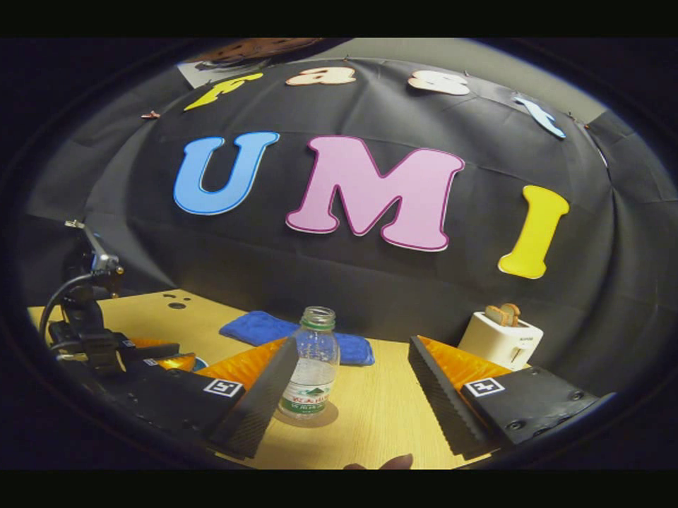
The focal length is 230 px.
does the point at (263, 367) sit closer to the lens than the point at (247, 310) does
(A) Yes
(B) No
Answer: A
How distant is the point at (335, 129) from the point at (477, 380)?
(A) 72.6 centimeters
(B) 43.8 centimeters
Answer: A
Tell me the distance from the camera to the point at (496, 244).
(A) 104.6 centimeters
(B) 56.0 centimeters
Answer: B
